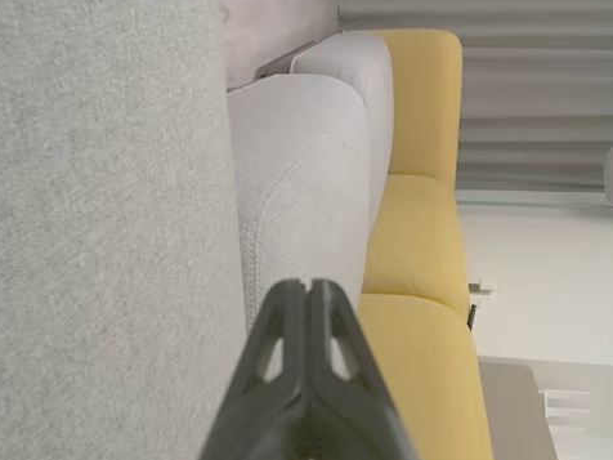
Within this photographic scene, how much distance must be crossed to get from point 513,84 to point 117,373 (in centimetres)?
371.5

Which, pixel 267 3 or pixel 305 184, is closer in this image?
pixel 305 184

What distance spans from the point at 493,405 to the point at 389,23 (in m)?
2.463

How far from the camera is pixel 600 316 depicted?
7.530 feet

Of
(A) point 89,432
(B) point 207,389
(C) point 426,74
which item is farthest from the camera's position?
(C) point 426,74

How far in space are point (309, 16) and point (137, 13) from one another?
2566 mm

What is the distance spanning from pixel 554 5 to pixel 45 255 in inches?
148.25

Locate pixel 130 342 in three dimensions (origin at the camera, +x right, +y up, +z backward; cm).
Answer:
(-6.7, -4.3, -23.8)

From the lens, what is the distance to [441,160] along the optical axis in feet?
9.470

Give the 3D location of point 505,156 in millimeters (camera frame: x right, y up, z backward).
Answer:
(1182, 437, -3755)

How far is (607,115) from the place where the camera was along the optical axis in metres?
3.585

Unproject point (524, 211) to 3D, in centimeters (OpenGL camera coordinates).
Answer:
(118.2, 9.7, -341.3)

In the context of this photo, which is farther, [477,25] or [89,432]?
[477,25]

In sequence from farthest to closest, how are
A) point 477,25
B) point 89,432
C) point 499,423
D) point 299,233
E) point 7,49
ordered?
point 477,25, point 499,423, point 299,233, point 89,432, point 7,49

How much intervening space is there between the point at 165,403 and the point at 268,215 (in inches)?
15.63

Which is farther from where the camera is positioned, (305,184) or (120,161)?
(305,184)

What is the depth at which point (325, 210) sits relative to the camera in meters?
0.877

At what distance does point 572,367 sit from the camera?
6.579ft

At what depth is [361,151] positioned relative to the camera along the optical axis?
1374mm

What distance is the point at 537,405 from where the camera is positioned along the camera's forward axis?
5.968 feet

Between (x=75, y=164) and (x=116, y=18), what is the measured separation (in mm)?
62

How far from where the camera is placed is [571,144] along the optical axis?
3.669 meters

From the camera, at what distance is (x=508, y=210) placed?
345.8cm
